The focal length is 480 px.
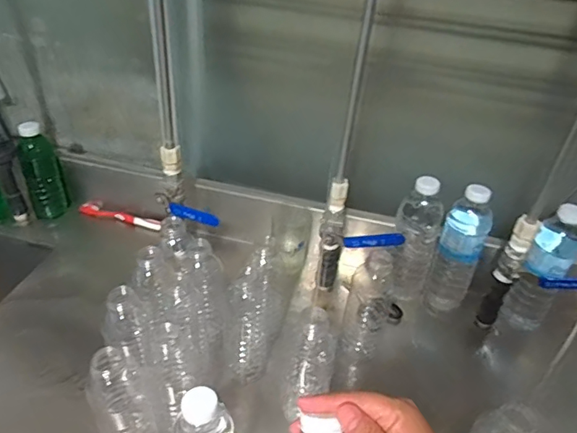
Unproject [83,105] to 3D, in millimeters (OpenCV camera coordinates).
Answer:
(-405, -219, 951)

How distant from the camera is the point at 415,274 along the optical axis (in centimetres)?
76.7

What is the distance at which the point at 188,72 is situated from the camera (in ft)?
2.687

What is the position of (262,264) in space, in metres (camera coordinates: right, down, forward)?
(-0.033, 0.060, 0.604)

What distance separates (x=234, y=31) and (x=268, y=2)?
10.7 centimetres

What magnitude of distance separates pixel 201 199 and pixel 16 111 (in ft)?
1.649

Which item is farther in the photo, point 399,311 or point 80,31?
point 80,31

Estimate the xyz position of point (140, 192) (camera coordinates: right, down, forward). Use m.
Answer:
(-0.268, -0.044, 0.873)

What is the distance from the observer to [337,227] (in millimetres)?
678

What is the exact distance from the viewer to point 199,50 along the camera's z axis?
804 millimetres

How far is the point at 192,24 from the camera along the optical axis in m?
0.783

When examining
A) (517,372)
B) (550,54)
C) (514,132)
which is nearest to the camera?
(517,372)

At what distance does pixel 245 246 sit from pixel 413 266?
297 millimetres

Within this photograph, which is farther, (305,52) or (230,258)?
(305,52)

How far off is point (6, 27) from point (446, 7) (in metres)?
0.806

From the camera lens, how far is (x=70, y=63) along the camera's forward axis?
2.987ft

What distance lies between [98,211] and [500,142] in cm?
78.0

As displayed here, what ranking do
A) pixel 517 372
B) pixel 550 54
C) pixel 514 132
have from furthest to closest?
pixel 514 132 > pixel 550 54 > pixel 517 372

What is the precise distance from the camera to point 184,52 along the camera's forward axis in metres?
0.802

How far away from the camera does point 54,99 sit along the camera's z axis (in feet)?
3.179

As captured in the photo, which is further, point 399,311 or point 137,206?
point 137,206

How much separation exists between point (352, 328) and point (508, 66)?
1.804ft

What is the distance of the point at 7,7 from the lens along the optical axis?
0.876m
